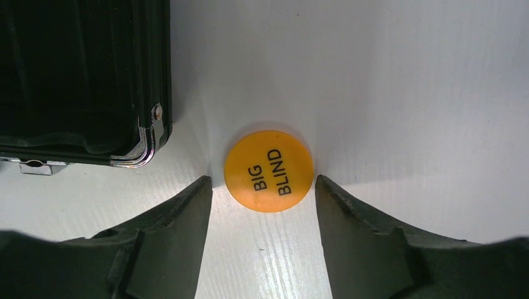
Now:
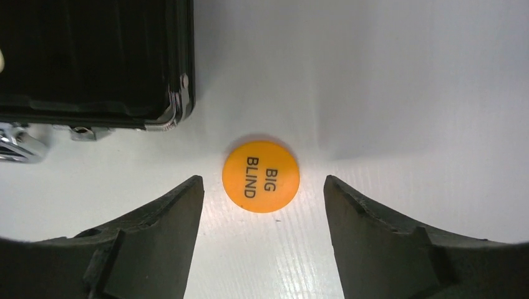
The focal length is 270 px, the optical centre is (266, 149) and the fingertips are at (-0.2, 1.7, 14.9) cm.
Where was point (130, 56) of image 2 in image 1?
[95, 75]
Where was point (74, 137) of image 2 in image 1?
[25, 171]
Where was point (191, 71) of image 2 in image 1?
[167, 97]
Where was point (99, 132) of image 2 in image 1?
[56, 165]
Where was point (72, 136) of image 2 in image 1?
[23, 169]
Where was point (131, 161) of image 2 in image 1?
[101, 184]
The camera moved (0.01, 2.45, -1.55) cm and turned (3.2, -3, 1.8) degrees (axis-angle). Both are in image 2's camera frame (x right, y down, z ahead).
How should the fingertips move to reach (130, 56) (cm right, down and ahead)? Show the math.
Match in image 1: (95, 75)
Lens distortion: small
Corrected for the turn = (95, 75) rotated by (-3.2, 3, -1.8) degrees = (114, 98)
Parallax in y = 98 - 56 = 42 px
Pixels from centre = 98 - 149 = -51 px
Depth = (focal length * move down - pixels from centre * move ahead) / parallax = (270 * 2.45 - (-51) * (-1.55)) / 42 = (661.5 - 79.05) / 42 = 582.45 / 42 = 13.9 cm
Right of the camera = (x - centre x) * depth / focal length = (130 - 266) * 13.9 / 270 = -7.0 cm
Down from the camera = (y - centre y) * depth / focal length = (56 - 149) * 13.9 / 270 = -4.8 cm
Offset = (right, down, depth) - fingertips = (-7.0, -4.8, 13.9) - (-0.2, 1.7, 14.9) = (-6.8, -6.5, -1.0) cm
If I closed now, would that point be between the fingertips? no
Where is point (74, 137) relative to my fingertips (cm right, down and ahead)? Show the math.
Match in image 1: (25, 171)
Lens distortion: small
Corrected for the turn = (25, 171) rotated by (-3.2, 3, -1.8) degrees = (49, 192)
Parallax in y = 192 - 137 = 55 px
Pixels from centre = 192 - 149 = 43 px
Depth = (focal length * move down - pixels from centre * move ahead) / parallax = (270 * 2.45 - 43 * (-1.55)) / 55 = (661.5 - (-66.65)) / 55 = 728.15 / 55 = 13.2 cm
Right of the camera = (x - centre x) * depth / focal length = (74 - 266) * 13.2 / 270 = -9.4 cm
Down from the camera = (y - centre y) * depth / focal length = (137 - 149) * 13.2 / 270 = -0.6 cm
Offset = (right, down, depth) - fingertips = (-9.4, -0.6, 13.2) - (-0.2, 1.7, 14.9) = (-9.2, -2.3, -1.7) cm
If I closed now, would that point be between the fingertips? no
